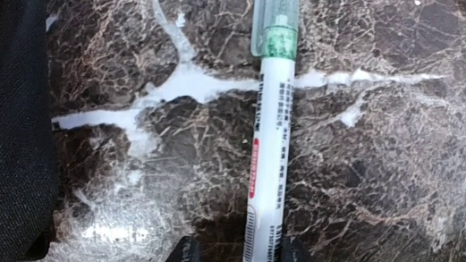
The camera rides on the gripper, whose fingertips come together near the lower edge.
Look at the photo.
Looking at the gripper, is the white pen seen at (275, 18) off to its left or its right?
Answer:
Aligning the TCP with the white pen seen at (275, 18) requires a shift to the right.
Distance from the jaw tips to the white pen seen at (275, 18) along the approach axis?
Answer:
Depth-wise, along the approach, the white pen seen at (275, 18) lies in front of the fingers by 0.039m.
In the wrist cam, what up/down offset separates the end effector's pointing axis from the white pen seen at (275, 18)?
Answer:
The gripper's vertical error to the white pen seen at (275, 18), expressed in its own frame, is 0.067m up.
